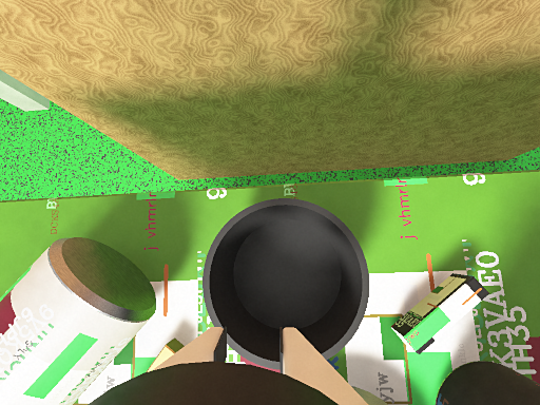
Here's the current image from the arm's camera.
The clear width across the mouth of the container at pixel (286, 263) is 0.082 m.
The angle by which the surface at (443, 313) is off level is 1°.
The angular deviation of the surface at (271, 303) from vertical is 90°.
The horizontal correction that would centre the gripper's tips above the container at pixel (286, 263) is 0.027 m.
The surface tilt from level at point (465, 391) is 90°.
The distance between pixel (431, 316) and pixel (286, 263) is 0.096 m.
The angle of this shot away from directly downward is 10°.
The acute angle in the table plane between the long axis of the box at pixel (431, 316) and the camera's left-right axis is 39°.
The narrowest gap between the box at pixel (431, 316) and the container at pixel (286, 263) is 0.036 m.
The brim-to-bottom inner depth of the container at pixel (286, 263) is 0.054 m.
